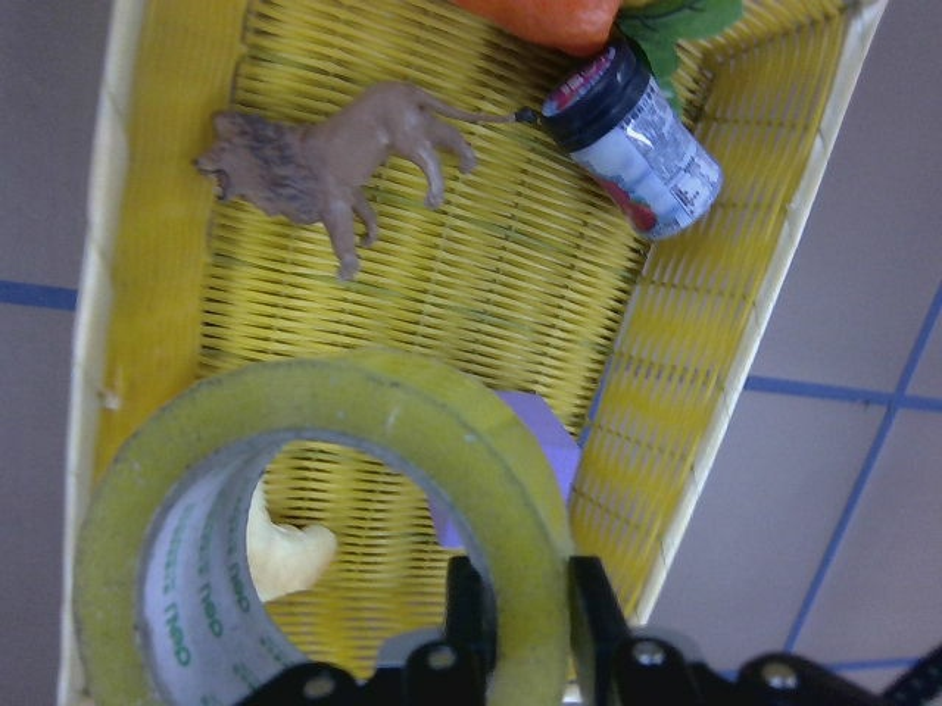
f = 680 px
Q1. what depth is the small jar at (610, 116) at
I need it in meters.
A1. 0.291m.

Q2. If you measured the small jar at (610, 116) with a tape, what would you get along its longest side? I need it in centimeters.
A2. 8.8cm.

